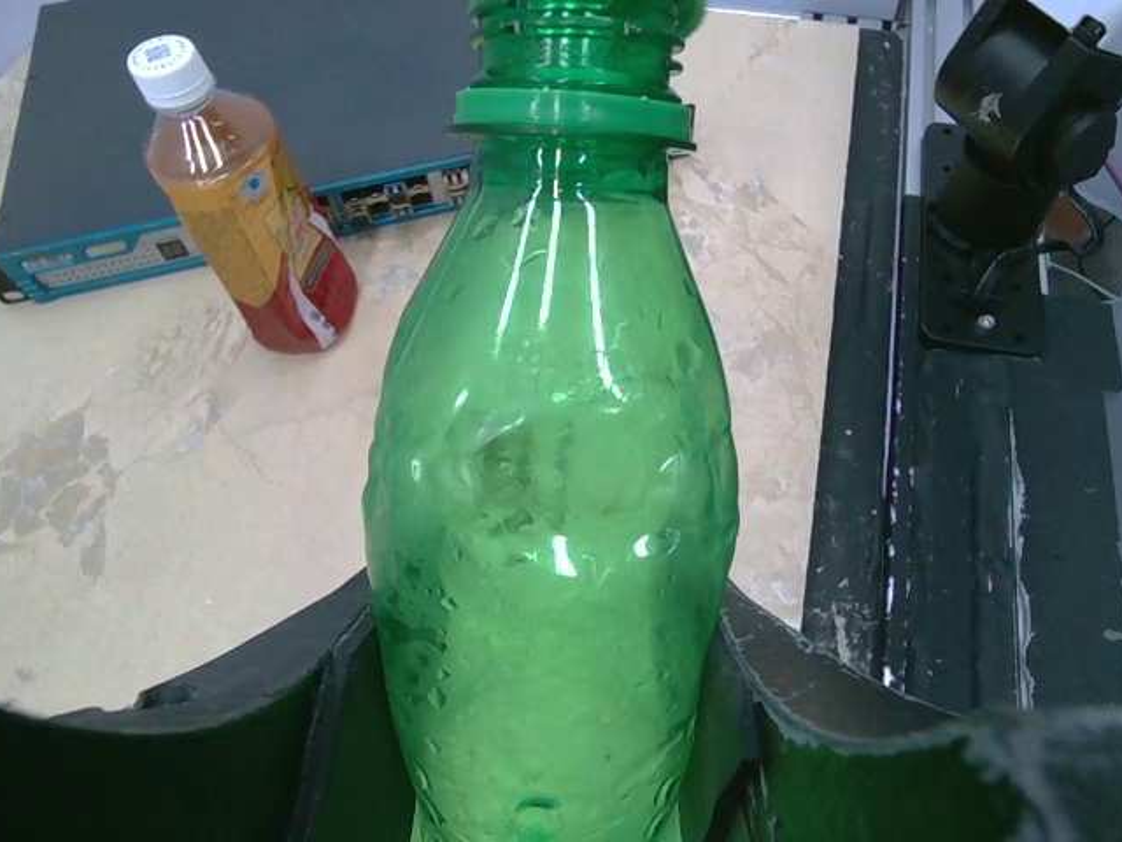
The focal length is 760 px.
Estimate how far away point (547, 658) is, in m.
0.09
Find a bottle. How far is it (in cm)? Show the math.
Location: (223, 167)
Edge pixels: (186, 226), (290, 161)
Apparent size = √((290 − 186)² + (226 − 161)²) = 123 px
Actual size ≈ 6.1 cm
Depth = focal length × actual size / apparent size = 760 × 6.1 / 123 = 37.7 cm
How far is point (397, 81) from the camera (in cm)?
53.8
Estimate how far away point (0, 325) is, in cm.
49.1
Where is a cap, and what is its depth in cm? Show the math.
Location: (165, 65)
Edge pixels: (138, 89), (201, 57)
Apparent size = √((201 − 138)² + (89 − 57)²) = 71 px
Actual size ≈ 3.0 cm
Depth = focal length × actual size / apparent size = 760 × 3.0 / 71 = 32.1 cm
